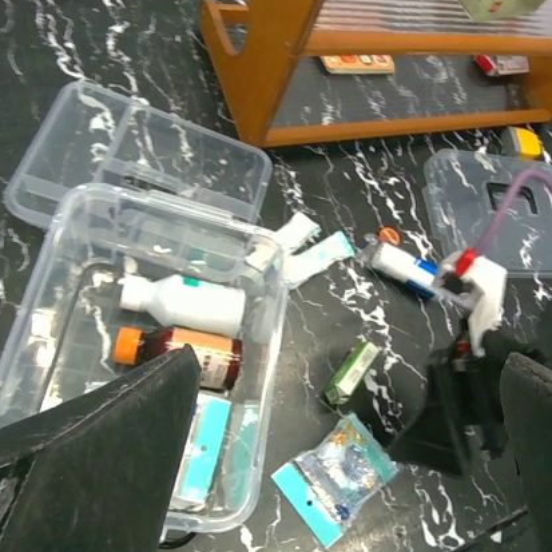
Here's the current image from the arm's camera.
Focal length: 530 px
In image coordinates, the gripper lies on the following side of the white bottle at (185, 302): right.
In image coordinates, the medicine kit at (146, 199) lies on the following side of the gripper: left.
Seen from the camera, the offset of the orange-capped brown bottle at (218, 353) from the white bottle at (185, 302) is 3.0 centimeters to the right, 4.1 centimeters down and 0.8 centimeters back.
